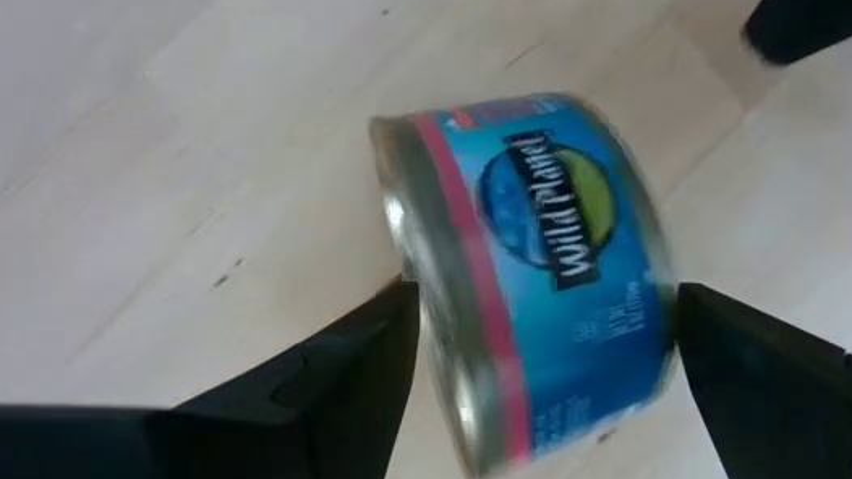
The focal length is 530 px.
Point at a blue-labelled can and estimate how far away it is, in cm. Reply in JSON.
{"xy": [520, 214], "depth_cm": 8.5}
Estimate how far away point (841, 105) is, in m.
0.171
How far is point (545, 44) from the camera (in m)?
0.156
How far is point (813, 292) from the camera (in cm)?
17.3
